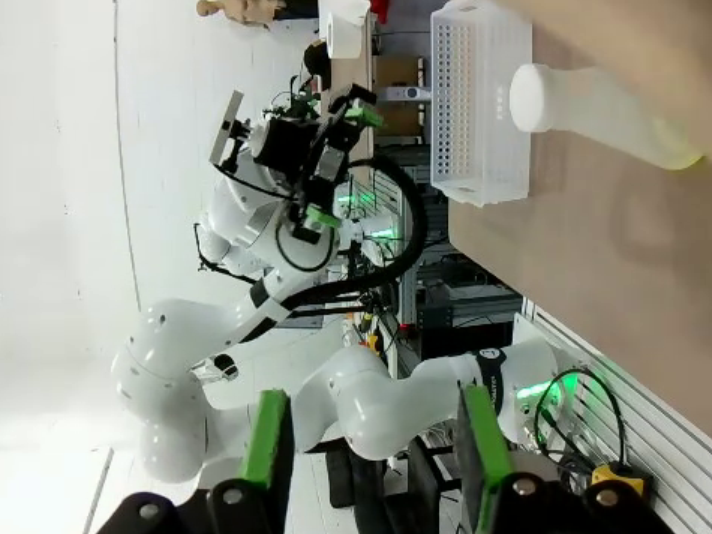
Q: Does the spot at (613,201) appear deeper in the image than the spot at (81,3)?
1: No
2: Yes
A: 1
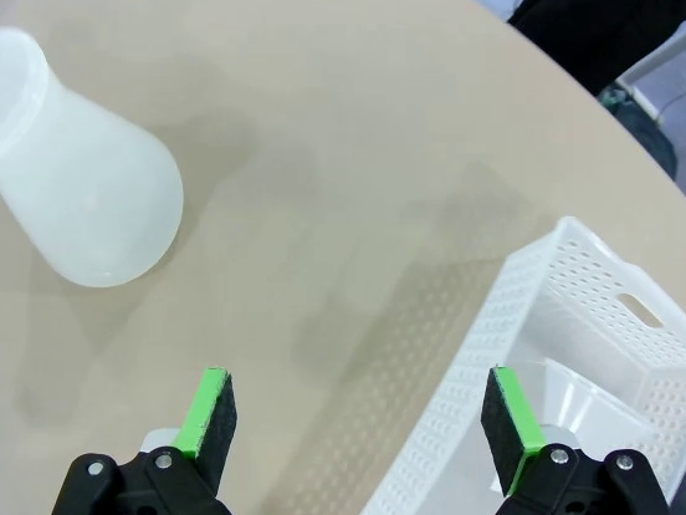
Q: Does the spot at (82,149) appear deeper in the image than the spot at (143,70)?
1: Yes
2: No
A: 2
